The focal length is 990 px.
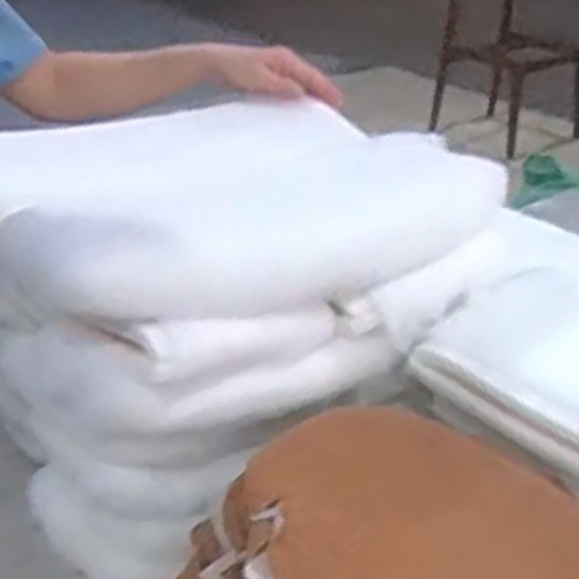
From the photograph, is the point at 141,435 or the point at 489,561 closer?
the point at 489,561

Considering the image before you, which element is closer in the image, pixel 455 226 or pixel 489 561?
pixel 489 561

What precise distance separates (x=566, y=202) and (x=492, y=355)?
105.2 cm

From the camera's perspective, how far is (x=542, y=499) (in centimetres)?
80.6

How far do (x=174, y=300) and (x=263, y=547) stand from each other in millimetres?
222

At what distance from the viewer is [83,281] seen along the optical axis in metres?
0.825

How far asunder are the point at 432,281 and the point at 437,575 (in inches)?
11.89

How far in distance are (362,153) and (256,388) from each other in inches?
12.04

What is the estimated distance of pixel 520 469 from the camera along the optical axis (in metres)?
0.825

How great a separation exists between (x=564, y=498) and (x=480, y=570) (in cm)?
10.5

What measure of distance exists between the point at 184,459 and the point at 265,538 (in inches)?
7.84

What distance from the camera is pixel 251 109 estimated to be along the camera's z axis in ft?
3.956

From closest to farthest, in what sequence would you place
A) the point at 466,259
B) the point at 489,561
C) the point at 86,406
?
the point at 489,561 → the point at 86,406 → the point at 466,259

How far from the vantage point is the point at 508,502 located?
2.617 ft

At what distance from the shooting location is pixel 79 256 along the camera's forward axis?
841mm

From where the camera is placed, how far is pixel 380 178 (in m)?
1.014

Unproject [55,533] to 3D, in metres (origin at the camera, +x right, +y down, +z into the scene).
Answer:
(-0.241, 0.252, 1.012)

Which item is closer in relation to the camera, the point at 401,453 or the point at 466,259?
the point at 401,453

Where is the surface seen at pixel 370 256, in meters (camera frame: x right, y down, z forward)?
(0.075, -0.031, 0.925)

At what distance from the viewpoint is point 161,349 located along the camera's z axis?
0.816 meters

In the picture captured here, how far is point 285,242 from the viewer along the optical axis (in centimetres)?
91.9

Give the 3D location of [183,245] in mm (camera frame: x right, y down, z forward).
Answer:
(-95, -39, 885)

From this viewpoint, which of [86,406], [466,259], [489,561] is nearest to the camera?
[489,561]
